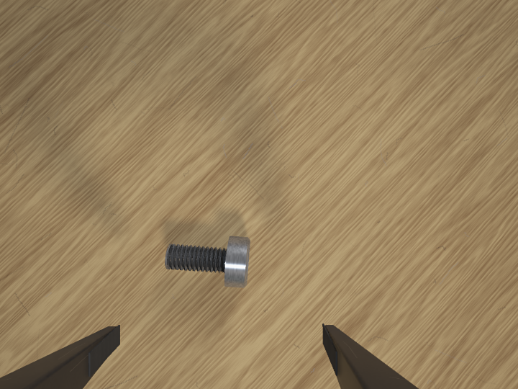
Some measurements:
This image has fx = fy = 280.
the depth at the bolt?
16.8 cm.
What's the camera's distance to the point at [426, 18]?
20.2 cm.
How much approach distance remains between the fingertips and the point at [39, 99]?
6.1 cm.
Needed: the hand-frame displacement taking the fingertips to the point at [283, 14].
Right 3.4 cm, up 19.0 cm, forward 7.0 cm.
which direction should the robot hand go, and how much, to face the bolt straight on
Left 0.9 cm, up 2.5 cm.
